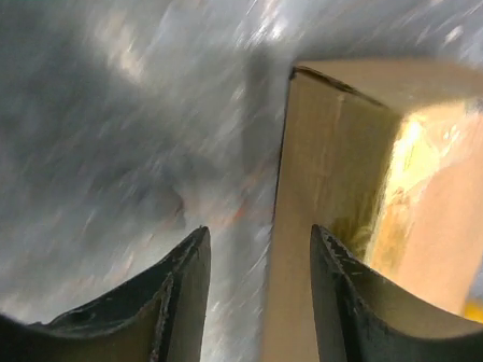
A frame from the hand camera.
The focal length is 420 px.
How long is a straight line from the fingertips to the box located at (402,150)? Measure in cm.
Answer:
5.8
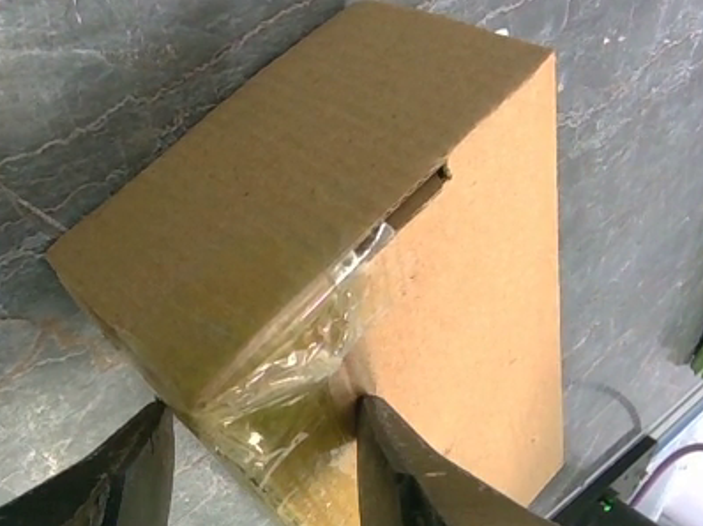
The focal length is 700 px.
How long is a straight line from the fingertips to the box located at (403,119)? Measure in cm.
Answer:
6.7
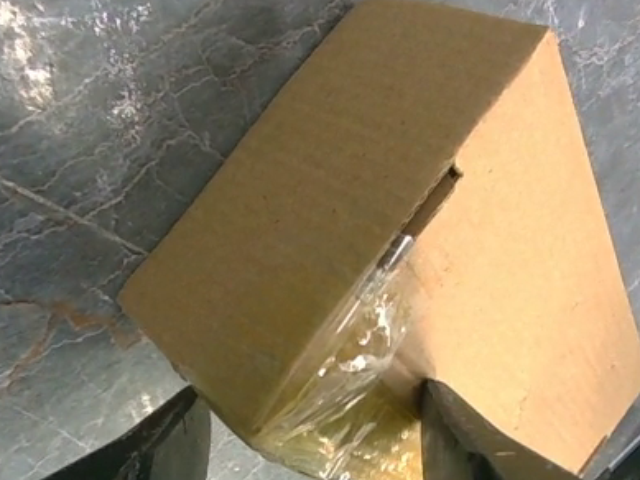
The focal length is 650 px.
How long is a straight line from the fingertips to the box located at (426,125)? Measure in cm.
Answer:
6.6
